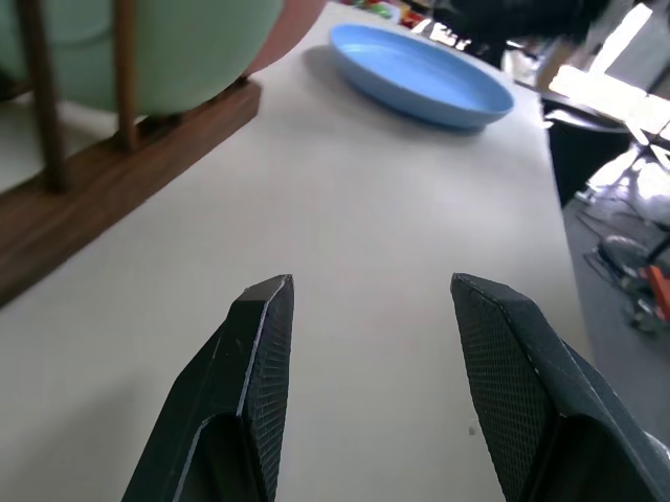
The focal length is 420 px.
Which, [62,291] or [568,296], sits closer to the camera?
[62,291]

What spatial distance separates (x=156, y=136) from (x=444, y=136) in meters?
0.244

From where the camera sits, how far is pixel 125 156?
0.575ft

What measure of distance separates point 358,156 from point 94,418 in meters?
0.218

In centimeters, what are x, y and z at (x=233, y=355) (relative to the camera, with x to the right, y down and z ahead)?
(-1.7, 1.7, 6.8)

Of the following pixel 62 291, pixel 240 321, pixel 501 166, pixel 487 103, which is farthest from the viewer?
pixel 487 103

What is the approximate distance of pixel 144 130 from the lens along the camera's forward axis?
0.193 metres

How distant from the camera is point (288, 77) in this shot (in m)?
0.345

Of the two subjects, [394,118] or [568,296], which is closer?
[568,296]

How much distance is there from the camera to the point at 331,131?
0.977 feet

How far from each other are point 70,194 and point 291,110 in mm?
184

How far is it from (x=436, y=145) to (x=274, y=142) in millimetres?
142

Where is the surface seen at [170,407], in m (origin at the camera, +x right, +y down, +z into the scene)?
(-0.025, 0.024, 0.063)

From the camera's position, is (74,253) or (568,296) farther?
(568,296)

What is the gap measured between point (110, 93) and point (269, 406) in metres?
0.161

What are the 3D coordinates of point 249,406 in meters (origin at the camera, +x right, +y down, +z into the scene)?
(-0.013, 0.023, 0.062)

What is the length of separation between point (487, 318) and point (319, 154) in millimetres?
206

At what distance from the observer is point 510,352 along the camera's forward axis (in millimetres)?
70

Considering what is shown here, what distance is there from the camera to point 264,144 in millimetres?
256

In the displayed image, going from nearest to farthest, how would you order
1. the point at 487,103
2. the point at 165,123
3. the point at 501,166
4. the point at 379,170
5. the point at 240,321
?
the point at 240,321 → the point at 165,123 → the point at 379,170 → the point at 501,166 → the point at 487,103

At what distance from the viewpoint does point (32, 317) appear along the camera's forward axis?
134mm

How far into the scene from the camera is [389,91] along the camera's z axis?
0.348 meters

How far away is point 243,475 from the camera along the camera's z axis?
0.064 m
